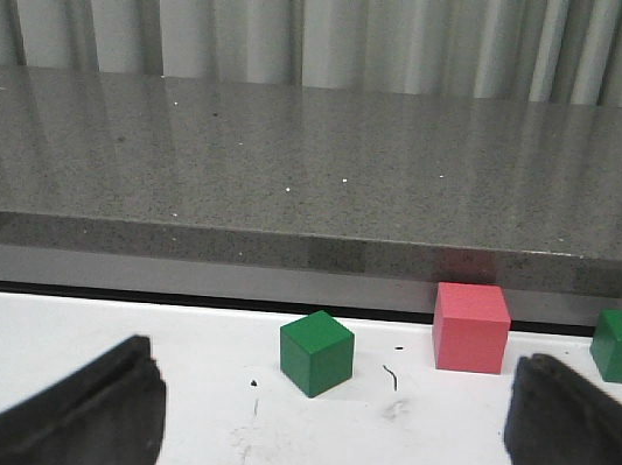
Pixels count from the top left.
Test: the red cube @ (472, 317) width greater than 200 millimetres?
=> No.
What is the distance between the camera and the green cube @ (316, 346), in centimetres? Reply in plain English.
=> In camera coordinates, the green cube @ (316, 346) has a depth of 48.1 centimetres.
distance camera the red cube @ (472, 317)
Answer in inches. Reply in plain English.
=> Seen from the camera, the red cube @ (472, 317) lies at a depth of 20.0 inches.
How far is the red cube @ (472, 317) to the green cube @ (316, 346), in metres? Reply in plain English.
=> distance from the red cube @ (472, 317) to the green cube @ (316, 346) is roughly 0.141 metres
